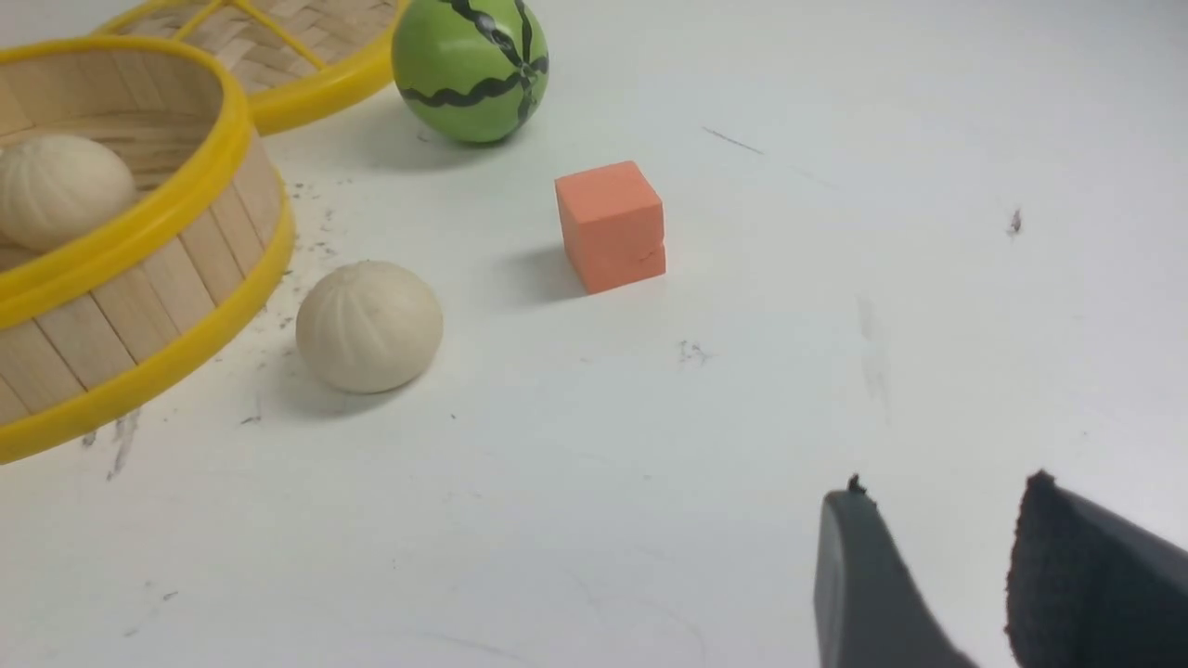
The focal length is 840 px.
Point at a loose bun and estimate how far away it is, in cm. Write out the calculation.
Pixel: (368, 326)
Edges: (295, 327), (443, 327)
Size in pixels = 443 - 295 = 148 px
Real size ~ 4.9 cm
Distance from the camera = focal length * real size / size in pixels = 840 * 4.9 / 148 = 27.8 cm
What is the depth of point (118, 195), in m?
0.33
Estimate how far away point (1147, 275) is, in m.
0.31
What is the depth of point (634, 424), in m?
0.28
